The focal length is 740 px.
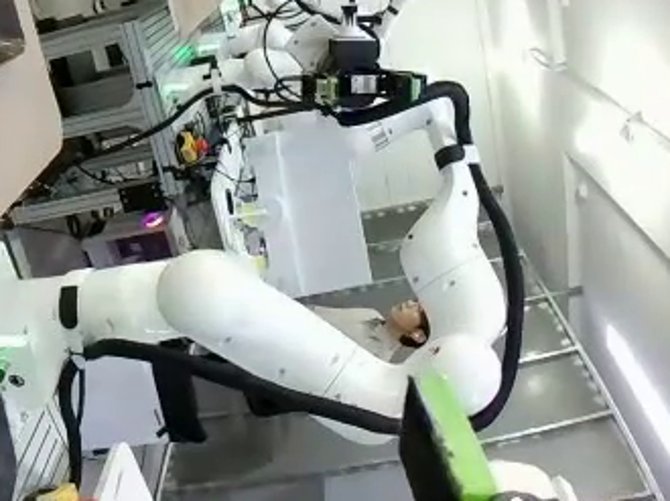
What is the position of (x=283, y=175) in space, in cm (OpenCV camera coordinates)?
(-18.2, -26.4, 258.8)

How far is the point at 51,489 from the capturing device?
1043 mm

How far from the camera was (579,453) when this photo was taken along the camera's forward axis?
12.650ft

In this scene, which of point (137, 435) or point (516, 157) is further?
point (516, 157)

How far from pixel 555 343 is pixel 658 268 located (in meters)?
1.353

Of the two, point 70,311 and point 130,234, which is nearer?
point 70,311

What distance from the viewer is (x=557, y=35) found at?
3.891m

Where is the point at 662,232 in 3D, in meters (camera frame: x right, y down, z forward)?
(1.490, -0.057, 3.132)

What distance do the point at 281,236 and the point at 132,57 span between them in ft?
2.673

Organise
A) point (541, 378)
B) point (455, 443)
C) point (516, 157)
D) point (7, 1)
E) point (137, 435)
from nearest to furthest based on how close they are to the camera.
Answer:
point (455, 443) < point (7, 1) < point (137, 435) < point (541, 378) < point (516, 157)

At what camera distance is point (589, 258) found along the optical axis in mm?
4136

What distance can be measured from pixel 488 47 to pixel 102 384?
12.312ft

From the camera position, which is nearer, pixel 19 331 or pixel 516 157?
pixel 19 331

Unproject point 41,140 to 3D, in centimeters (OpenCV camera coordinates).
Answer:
(-39.5, -14.4, 93.3)

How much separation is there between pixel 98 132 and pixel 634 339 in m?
2.804

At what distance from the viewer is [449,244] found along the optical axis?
107.5 centimetres

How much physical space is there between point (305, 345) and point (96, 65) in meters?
2.664

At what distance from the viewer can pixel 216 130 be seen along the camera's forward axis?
8.568 ft

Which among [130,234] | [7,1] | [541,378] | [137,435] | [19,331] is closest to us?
[7,1]

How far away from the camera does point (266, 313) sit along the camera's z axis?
3.005 ft

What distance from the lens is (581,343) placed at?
4.374 meters

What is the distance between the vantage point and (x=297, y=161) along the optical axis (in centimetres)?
258.0

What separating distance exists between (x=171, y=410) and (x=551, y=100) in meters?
2.895
